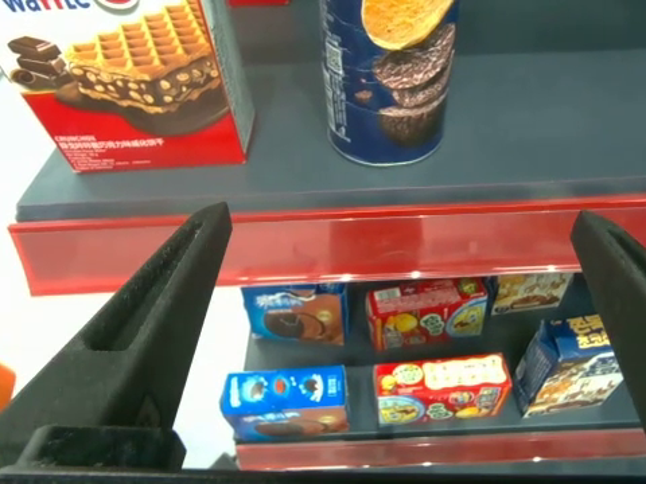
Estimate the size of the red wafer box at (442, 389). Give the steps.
True size ≈ 14.4 cm
Endpoints: (377, 396), (510, 383)
Apparent size = sqrt((510 - 377)^2 + (396 - 383)^2) = 134 px
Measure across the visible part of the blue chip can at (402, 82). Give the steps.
True size ≈ 5.9 cm
Endpoints: (325, 82), (448, 82)
Apparent size = 448 - 325 = 123 px
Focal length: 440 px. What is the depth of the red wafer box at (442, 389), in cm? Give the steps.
Distance from the camera = focal length * true size / apparent size = 440 * 14.4 / 134 = 47.3 cm
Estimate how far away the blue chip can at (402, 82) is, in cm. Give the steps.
Distance from the camera = focal length * true size / apparent size = 440 * 5.9 / 123 = 21.1 cm
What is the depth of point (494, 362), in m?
0.486
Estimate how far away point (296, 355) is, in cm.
57.6
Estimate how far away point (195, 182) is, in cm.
22.8
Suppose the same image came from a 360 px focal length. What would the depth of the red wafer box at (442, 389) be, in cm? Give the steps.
Distance from the camera = focal length * true size / apparent size = 360 * 14.4 / 134 = 38.7 cm
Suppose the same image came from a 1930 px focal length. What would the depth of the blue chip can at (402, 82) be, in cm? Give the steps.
Distance from the camera = focal length * true size / apparent size = 1930 * 5.9 / 123 = 92.6 cm
